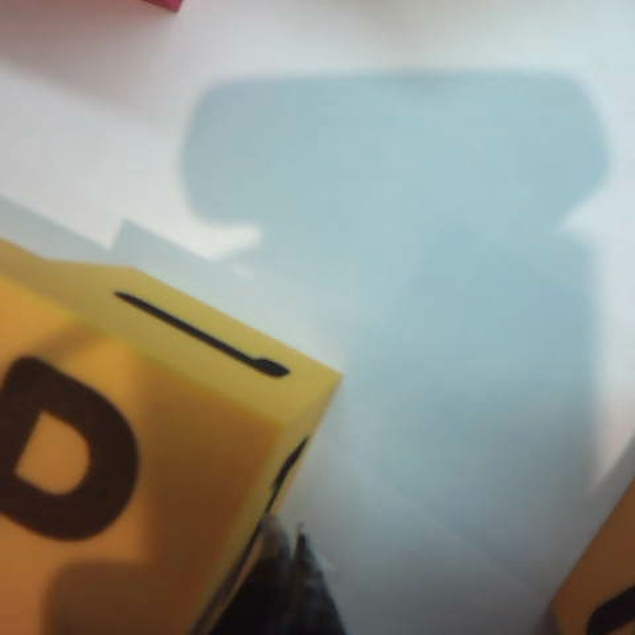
State whether the yellow-orange block near <74, 465> appears left or right of the gripper. Use a full sentence.

To line up with the yellow-orange block near <74, 465>, the gripper must shift left.

Self-check: in my camera frame, up or down to aim at the yellow-orange block near <74, 465>? Use a full sentence.

Pointing the TCP at the yellow-orange block near <74, 465> means moving it in the image up.

